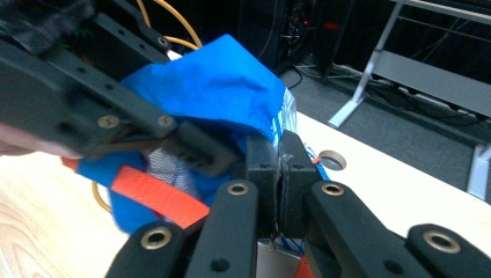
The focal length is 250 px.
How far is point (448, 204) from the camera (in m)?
0.392
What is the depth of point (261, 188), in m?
0.078
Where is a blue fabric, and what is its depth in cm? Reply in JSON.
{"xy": [220, 92], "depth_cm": 10.3}
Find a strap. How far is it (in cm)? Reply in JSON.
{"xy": [156, 196], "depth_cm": 12.0}
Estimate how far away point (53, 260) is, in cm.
27.7
